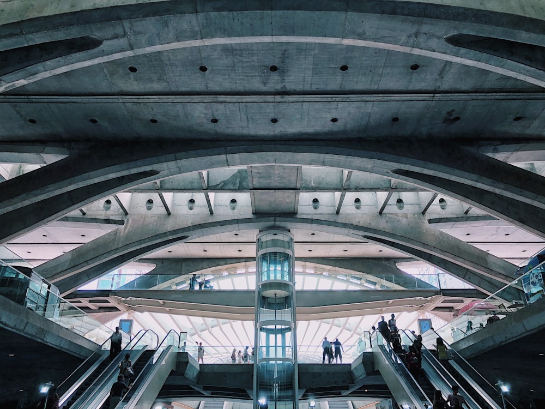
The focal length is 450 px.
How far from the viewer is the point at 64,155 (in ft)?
53.6

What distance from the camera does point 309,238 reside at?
31344 mm

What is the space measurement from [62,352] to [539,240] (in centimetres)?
2923

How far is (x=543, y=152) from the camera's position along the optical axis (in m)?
16.8

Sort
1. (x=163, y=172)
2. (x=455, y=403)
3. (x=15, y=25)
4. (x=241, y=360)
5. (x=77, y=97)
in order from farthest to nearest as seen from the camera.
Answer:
(x=241, y=360), (x=163, y=172), (x=77, y=97), (x=455, y=403), (x=15, y=25)

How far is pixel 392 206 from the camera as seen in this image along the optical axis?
84.9 feet

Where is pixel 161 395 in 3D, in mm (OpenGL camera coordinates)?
(-5047, -8668, -20625)

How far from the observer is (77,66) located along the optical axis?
34.9 feet

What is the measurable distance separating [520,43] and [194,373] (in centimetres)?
1870

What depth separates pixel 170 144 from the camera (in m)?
16.4

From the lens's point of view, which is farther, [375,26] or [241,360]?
[241,360]

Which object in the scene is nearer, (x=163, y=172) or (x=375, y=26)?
(x=375, y=26)

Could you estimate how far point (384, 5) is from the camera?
956 centimetres

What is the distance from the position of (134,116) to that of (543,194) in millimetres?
13734

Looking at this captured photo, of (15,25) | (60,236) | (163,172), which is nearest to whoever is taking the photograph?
(15,25)

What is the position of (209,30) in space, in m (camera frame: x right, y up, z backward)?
(-1.42, 3.88, -10.12)

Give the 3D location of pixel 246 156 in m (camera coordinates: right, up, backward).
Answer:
(-0.95, 1.75, -16.62)

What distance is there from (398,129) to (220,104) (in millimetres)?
6253

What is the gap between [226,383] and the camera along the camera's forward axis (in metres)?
22.5

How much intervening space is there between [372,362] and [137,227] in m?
14.5

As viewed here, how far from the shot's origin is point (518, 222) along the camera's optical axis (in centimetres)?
1750

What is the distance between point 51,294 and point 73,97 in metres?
7.51

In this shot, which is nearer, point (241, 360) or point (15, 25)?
point (15, 25)
